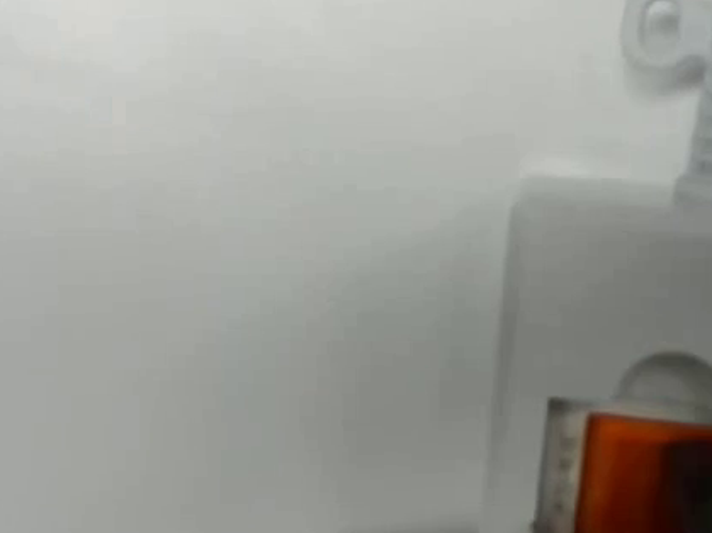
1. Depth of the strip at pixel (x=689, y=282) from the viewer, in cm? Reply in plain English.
From the lens, the strip at pixel (x=689, y=282) is about 15.6 centimeters away.
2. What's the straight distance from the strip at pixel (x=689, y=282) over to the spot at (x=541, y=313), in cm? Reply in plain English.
The segment joining the strip at pixel (x=689, y=282) and the spot at (x=541, y=313) has a length of 1.9 centimeters.
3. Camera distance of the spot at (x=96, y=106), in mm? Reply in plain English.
Measured from the camera, the spot at (x=96, y=106) is 207 millimeters away.
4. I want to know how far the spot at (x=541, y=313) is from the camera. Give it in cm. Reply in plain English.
Seen from the camera, the spot at (x=541, y=313) lies at a depth of 16.0 centimeters.
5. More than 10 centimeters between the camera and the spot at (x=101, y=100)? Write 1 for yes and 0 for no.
1
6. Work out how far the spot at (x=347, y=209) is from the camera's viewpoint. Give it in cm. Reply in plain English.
The camera sees the spot at (x=347, y=209) at a depth of 20.2 centimeters.
